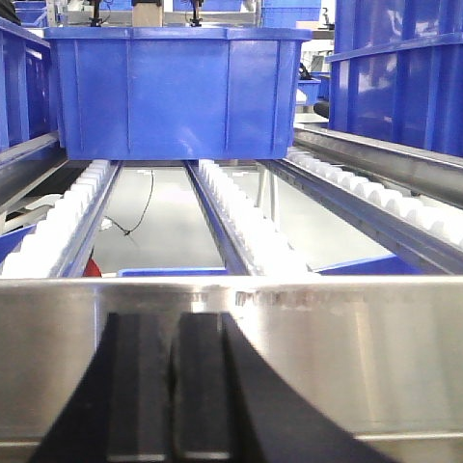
Work out how long the bin at (149, 94) is. Answer in centimetres. Just the number.
32.8

Could a parallel gripper set to 9 cm close around the bin at (149, 94)?
no

Where along the depth axis is the bin at (149, 94), counting from the camera in centimetres? Just the number.
65.7

